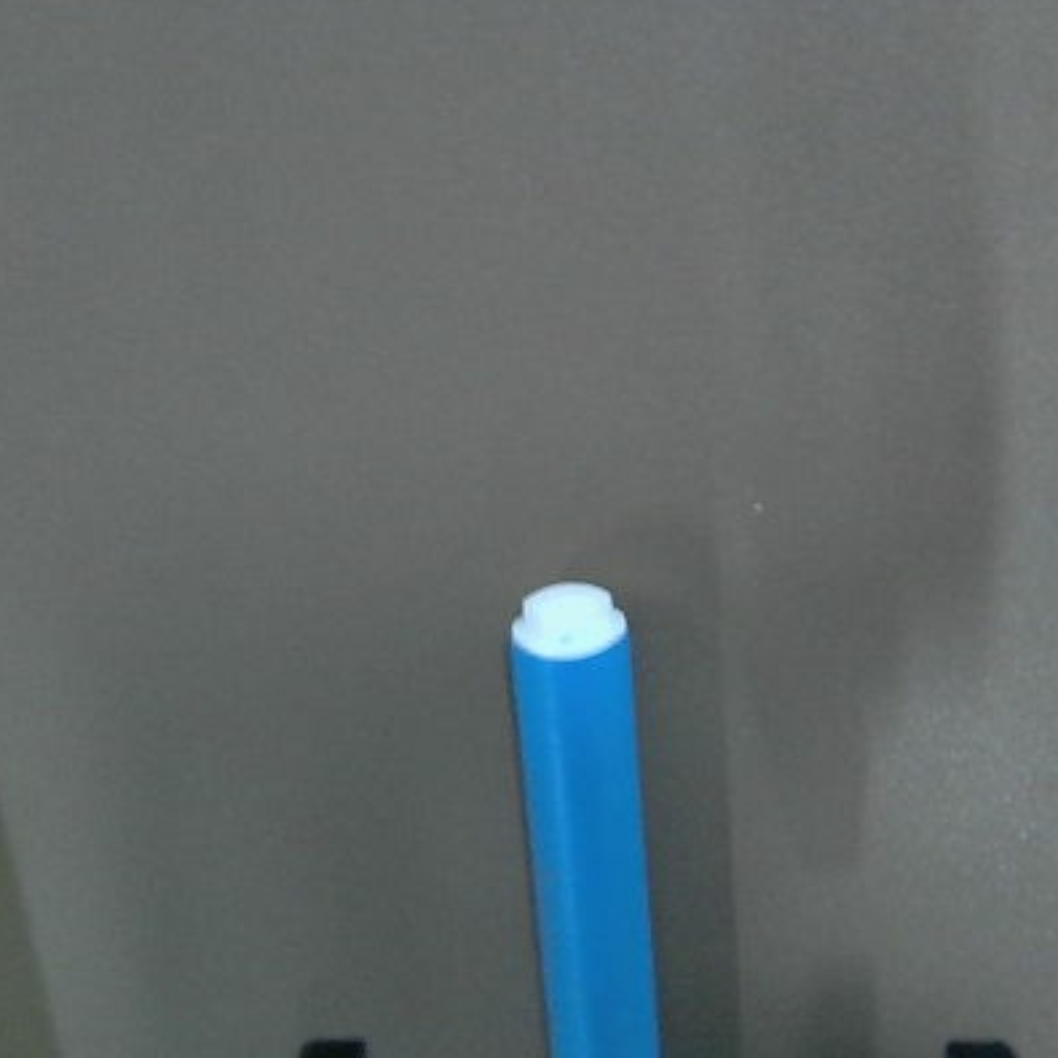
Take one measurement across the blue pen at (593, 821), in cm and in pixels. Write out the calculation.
True size ~ 1.6 cm
Endpoints: (529, 826), (641, 818)
Size in the image = sqrt((641 - 529)**2 + (826 - 818)**2) = 112 px
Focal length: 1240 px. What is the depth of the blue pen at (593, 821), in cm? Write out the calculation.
Distance from the camera = focal length * true size / size in the image = 1240 * 1.6 / 112 = 17.7 cm
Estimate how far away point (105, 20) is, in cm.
16.5
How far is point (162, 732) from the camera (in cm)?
18.6
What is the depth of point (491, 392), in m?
0.171
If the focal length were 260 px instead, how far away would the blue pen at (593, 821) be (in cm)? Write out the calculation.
Distance from the camera = focal length * true size / size in the image = 260 * 1.6 / 112 = 3.7 cm
